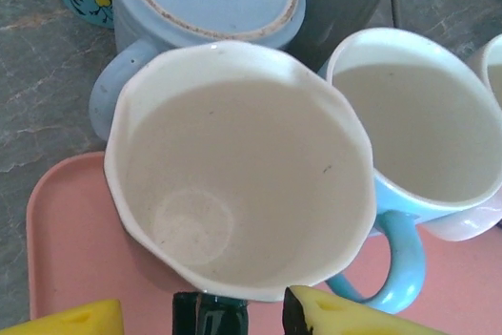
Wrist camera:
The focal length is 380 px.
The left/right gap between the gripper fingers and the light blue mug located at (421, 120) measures eleven centimetres right.
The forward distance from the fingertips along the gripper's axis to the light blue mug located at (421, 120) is eleven centimetres.
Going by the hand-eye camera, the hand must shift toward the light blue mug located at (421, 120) up.
